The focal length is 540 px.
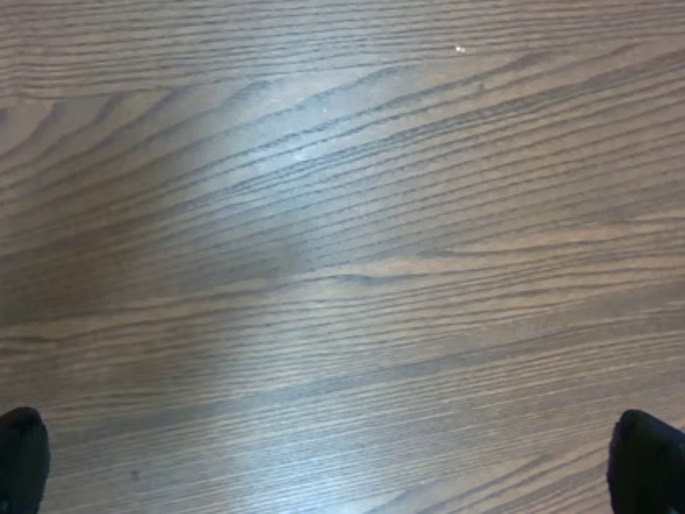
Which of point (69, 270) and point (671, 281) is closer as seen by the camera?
point (69, 270)

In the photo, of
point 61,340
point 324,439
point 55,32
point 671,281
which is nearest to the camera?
point 55,32

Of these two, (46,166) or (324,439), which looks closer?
(46,166)

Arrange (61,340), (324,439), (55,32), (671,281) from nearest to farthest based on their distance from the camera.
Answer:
(55,32), (61,340), (324,439), (671,281)

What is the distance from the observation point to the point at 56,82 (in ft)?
0.948

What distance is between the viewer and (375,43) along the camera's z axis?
327 millimetres

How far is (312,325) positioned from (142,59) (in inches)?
7.43

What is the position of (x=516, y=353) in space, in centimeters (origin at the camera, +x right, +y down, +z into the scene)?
(12.2, 6.8, 37.9)

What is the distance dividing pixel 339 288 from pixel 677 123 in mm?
269

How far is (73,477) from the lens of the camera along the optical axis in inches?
12.61

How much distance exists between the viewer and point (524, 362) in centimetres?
38.2

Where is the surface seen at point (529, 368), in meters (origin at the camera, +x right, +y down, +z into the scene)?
(0.132, 0.079, 0.383)

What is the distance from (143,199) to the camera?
308 millimetres

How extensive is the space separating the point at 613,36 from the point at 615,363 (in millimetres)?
231

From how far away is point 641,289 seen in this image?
0.396 meters

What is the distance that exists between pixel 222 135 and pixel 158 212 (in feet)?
0.195

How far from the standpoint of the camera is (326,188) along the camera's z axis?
332 mm

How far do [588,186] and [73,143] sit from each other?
0.333m

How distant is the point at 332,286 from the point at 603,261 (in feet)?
0.647

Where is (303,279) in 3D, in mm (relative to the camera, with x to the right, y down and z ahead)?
(-25, 14, 337)

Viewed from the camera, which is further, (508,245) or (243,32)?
(508,245)

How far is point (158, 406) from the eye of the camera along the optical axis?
0.327m

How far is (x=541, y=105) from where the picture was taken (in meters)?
0.358
